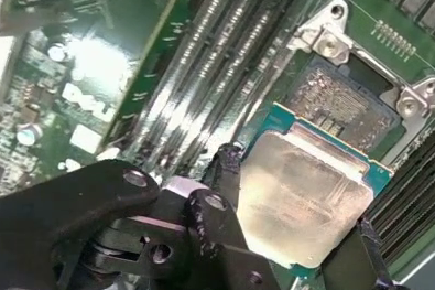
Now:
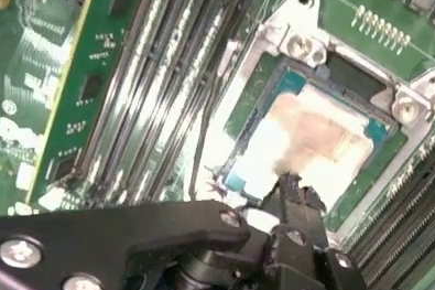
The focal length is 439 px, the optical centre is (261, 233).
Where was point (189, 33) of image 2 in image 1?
[241, 28]
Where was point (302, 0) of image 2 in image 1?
[334, 10]
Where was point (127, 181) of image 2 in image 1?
[169, 147]
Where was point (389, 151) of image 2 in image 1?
[390, 140]
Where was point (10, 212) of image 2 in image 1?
[61, 166]
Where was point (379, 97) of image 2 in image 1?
[387, 95]
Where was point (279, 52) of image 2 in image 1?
[311, 50]
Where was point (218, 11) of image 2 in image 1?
[265, 12]
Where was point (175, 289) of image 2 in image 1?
moved
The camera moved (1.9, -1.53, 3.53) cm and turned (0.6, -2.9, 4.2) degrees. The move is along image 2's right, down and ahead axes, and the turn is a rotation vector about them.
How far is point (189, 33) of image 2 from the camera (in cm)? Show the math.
Match in image 1: (241, 28)
Lens distortion: small
Without the rotation = (241, 28) rotated by (-0.6, 2.9, -4.2) degrees = (249, 35)
Disparity in x = 249 - 189 = 60 px
Pixels from centre = 249 - 261 = -12 px
Depth = (focal length · move right - pixels from centre · move ahead) / disparity = (439 · 1.9 - (-12) · 3.53) / 60 = (834.1 - (-42.36)) / 60 = 876.46 / 60 = 14.6 cm
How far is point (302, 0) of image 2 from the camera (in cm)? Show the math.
Match in image 1: (334, 10)
Lens distortion: small
Without the rotation = (334, 10) rotated by (-0.6, 2.9, -4.2) degrees = (340, 8)
Disparity in x = 340 - 302 = 38 px
Pixels from centre = 340 - 261 = 79 px
Depth = (focal length · move right - pixels from centre · move ahead) / disparity = (439 · 1.9 - 79 · 3.53) / 38 = (834.1 - 278.87) / 38 = 555.23 / 38 = 14.6 cm
